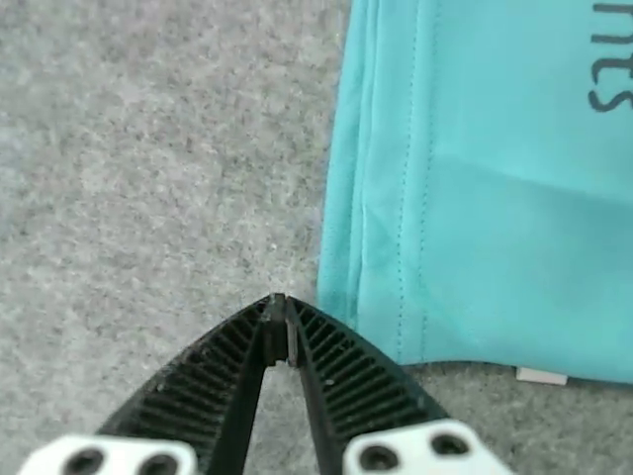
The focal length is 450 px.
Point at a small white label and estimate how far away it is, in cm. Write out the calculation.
Location: (539, 375)
Edge pixels: (517, 373), (567, 379)
Size in the image = √((567 − 517)² + (379 − 373)²) = 50 px
Physical size ≈ 1.4 cm
Depth = focal length × physical size / size in the image = 450 × 1.4 / 50 = 12.6 cm
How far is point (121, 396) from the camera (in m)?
0.143
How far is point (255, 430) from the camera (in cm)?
13.9
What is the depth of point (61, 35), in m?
0.139
